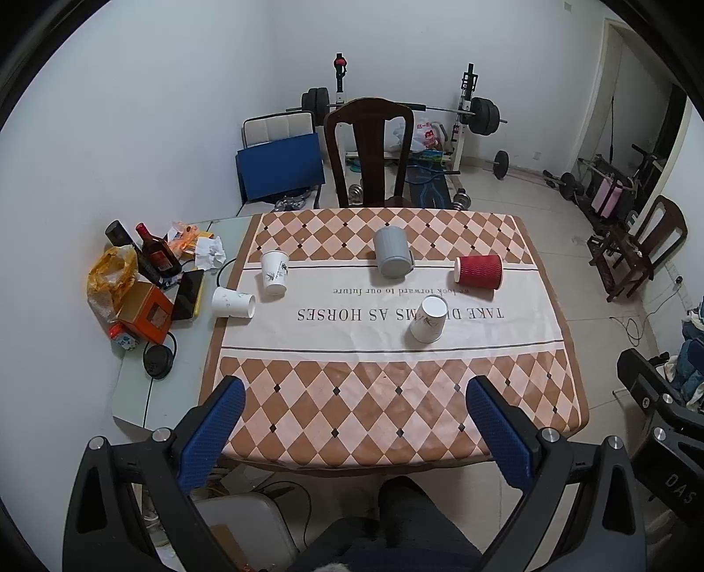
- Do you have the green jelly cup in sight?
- no
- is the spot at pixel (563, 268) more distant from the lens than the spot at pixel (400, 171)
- yes
